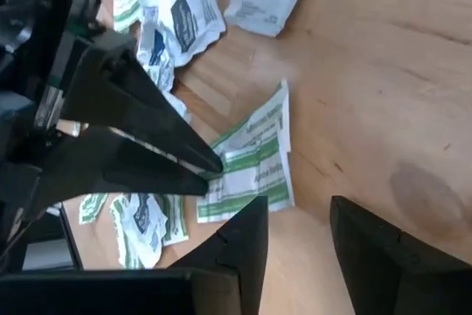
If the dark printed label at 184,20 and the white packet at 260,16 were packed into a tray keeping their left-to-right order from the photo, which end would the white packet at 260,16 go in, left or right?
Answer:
right
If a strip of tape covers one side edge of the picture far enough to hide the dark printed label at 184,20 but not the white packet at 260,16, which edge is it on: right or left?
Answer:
left
